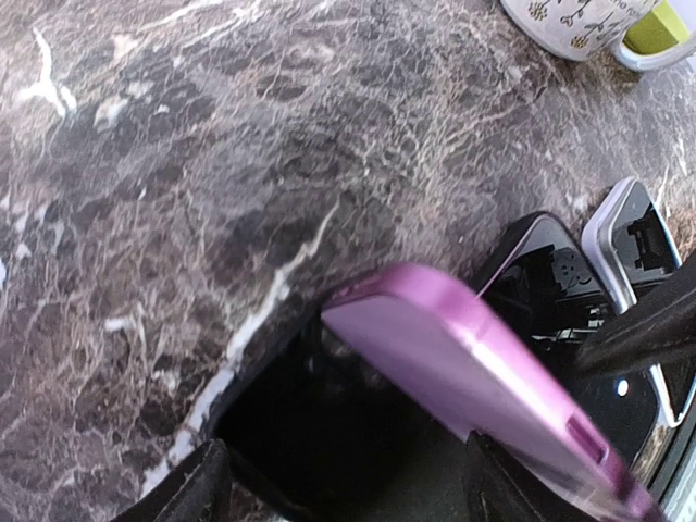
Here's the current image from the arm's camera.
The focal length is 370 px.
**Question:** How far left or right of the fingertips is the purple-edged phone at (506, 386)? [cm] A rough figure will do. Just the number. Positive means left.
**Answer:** -3

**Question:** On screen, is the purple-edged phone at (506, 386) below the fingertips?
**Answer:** no

